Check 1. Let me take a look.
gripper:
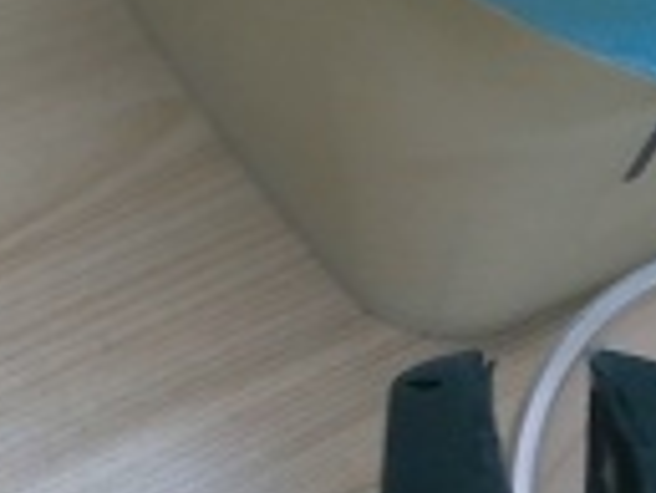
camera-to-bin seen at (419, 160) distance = 177 mm.
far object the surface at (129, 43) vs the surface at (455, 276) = The surface at (129, 43).
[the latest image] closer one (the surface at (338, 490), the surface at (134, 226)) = The surface at (338, 490).
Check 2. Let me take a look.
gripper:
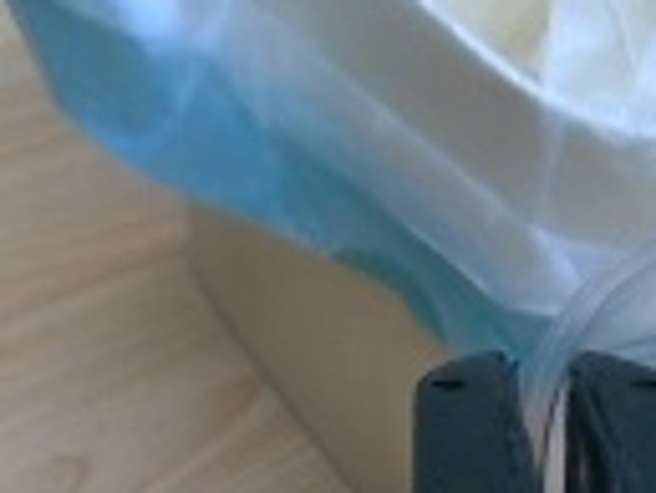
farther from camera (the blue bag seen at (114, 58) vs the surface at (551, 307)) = The blue bag seen at (114, 58).
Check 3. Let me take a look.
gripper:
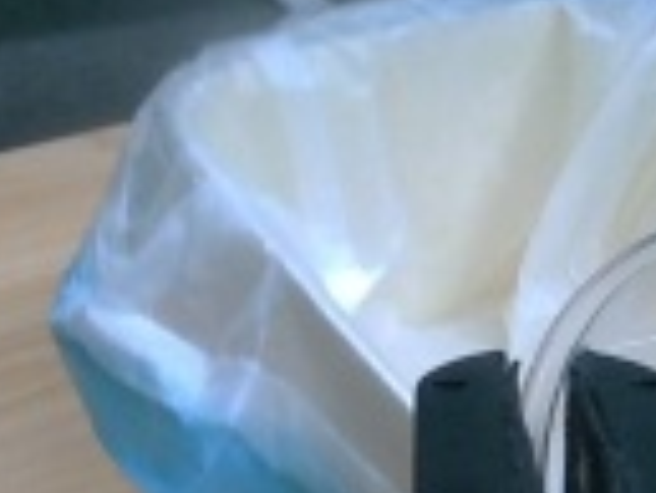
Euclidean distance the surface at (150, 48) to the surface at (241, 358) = 1545 mm.
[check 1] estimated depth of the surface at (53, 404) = 196 mm.
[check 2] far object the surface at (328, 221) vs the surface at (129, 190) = The surface at (129, 190).
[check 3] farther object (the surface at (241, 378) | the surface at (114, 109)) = The surface at (114, 109).
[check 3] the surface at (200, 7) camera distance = 1831 mm.
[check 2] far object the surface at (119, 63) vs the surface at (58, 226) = The surface at (58, 226).
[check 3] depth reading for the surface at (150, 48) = 1721 mm.
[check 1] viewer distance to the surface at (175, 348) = 205 mm.
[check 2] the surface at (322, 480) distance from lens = 278 mm.
